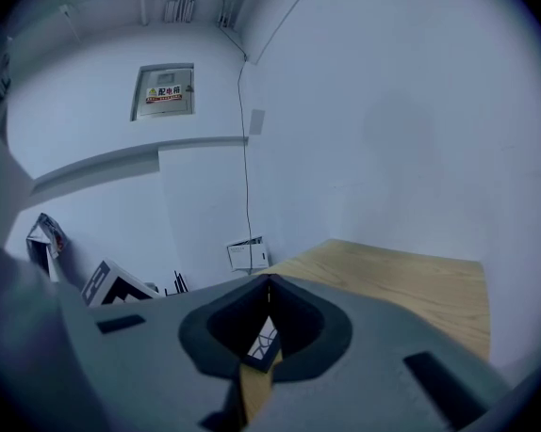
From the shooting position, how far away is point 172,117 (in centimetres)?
71.4

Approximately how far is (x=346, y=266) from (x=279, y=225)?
2.174ft

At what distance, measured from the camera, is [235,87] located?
86.9cm

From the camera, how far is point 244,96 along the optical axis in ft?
2.895

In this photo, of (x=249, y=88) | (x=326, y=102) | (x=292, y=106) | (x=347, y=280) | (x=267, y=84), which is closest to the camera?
(x=347, y=280)

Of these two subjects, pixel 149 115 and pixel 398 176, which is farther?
pixel 149 115

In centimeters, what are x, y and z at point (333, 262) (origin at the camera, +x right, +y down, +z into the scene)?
(21.2, 15.9, 45.4)

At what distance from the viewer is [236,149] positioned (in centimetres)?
98.5

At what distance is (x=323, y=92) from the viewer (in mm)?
472

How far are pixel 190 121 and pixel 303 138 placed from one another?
759mm

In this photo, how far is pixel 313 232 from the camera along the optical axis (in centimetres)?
76.0

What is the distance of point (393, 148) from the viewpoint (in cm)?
34.0

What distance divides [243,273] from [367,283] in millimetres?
922

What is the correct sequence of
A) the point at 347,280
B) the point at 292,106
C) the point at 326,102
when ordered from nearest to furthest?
the point at 347,280 → the point at 326,102 → the point at 292,106

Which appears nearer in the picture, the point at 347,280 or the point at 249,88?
the point at 347,280

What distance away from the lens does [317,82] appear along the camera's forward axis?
0.475 meters

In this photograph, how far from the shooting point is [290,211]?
892 mm

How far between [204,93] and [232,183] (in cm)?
72.9

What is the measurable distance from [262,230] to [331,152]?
2.534 ft

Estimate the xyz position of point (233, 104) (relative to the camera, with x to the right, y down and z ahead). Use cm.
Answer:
(-28.4, -85.0, 88.0)

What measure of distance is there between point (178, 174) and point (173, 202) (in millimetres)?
190

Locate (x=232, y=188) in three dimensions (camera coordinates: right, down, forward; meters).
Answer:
(-0.276, -0.197, 0.995)

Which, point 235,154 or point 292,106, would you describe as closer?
point 292,106
